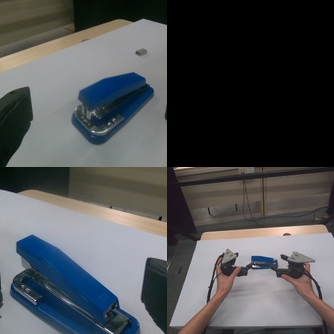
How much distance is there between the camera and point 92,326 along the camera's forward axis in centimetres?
17.8

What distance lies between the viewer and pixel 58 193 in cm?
128.2

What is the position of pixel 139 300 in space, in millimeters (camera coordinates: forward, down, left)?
(227, 52, -56)

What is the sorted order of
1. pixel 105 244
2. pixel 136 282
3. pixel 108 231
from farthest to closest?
pixel 108 231, pixel 105 244, pixel 136 282

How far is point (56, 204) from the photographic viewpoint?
1.670 feet

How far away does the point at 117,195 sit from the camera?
151.7cm

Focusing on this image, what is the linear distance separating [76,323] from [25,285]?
0.068 m

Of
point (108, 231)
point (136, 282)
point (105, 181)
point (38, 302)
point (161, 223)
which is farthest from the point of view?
point (105, 181)

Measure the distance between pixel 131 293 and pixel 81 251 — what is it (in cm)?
9.6

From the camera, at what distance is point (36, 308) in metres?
0.198

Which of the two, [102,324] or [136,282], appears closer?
[102,324]

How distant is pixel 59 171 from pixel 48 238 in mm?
998

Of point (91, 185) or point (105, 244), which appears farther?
point (91, 185)

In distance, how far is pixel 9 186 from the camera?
0.928 m

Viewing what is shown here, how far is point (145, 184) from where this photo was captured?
1397mm

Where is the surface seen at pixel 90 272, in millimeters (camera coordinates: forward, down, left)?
(264, 27, -7)

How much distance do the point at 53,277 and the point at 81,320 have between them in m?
0.044

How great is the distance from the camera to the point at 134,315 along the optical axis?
0.691 ft

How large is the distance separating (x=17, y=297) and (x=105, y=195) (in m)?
1.441

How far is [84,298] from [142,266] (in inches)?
5.06

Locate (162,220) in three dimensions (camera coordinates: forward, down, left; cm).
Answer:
(143.9, -19.1, -49.4)

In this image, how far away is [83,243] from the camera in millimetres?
320

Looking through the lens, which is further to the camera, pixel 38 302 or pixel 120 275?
pixel 120 275
